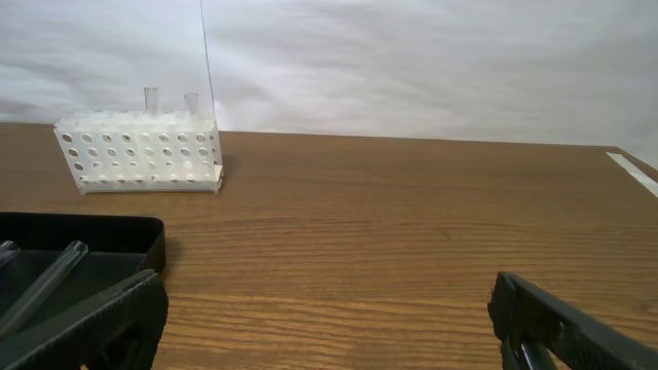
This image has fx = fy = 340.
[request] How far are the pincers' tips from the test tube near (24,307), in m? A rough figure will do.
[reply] About 0.32 m.
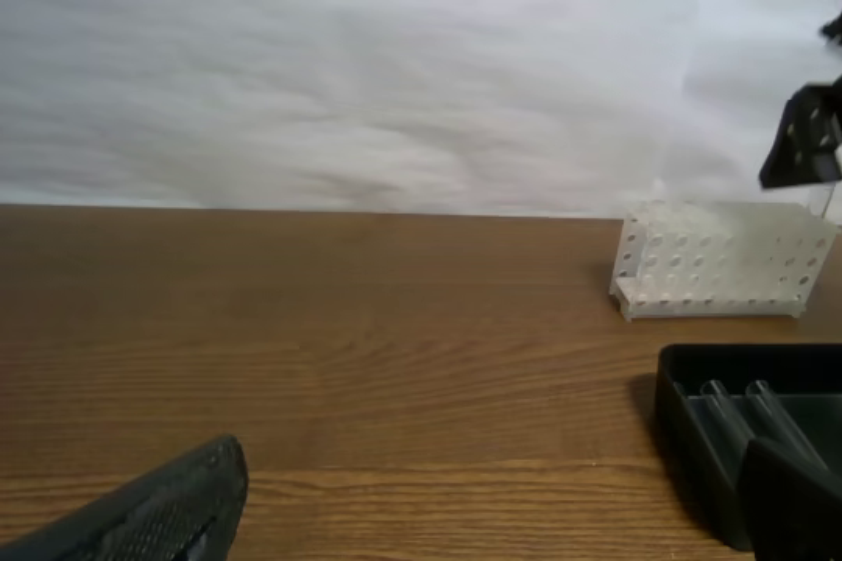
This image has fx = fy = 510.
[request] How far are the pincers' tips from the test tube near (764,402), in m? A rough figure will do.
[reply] About 0.33 m.
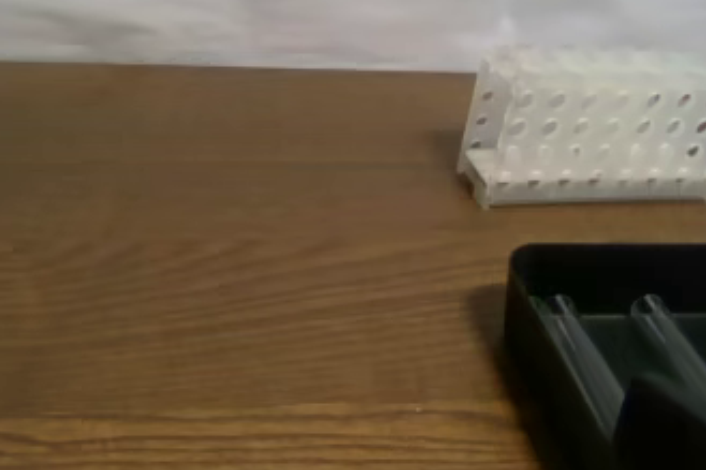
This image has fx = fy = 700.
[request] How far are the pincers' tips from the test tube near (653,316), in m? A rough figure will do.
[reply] About 0.33 m.
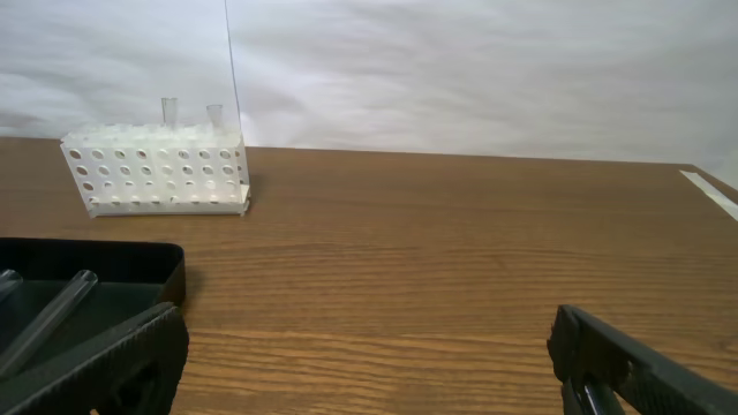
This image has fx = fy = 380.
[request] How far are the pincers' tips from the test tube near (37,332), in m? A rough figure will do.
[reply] About 0.32 m.
